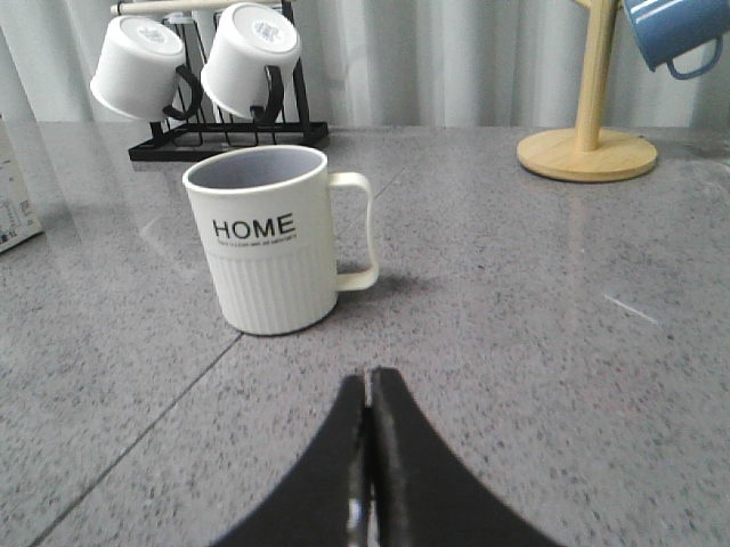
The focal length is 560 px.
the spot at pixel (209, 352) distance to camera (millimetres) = 330
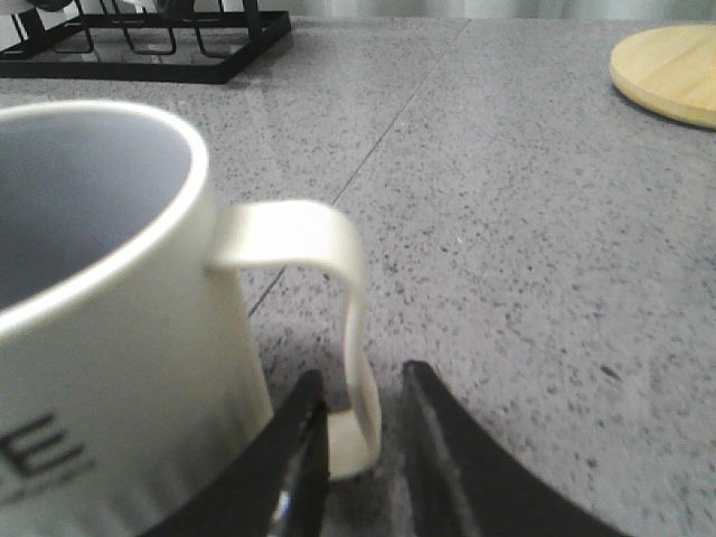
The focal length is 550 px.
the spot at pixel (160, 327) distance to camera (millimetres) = 81
